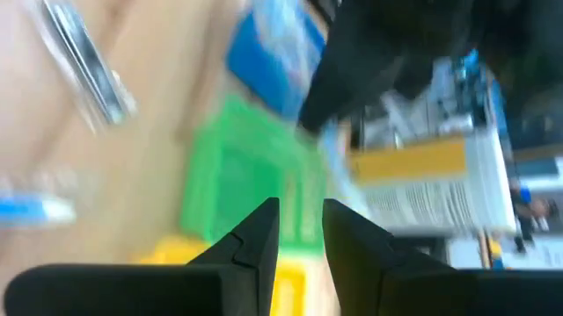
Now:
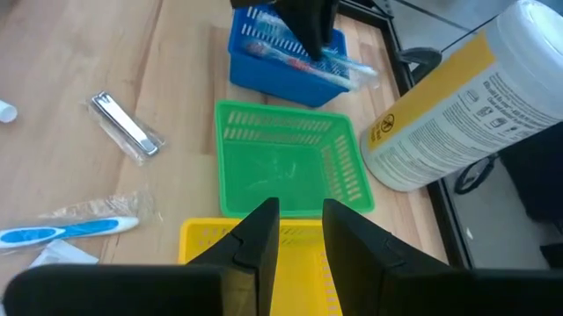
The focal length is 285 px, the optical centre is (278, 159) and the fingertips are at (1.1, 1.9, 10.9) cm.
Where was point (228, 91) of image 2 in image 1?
[219, 74]
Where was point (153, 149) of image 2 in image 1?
[117, 116]
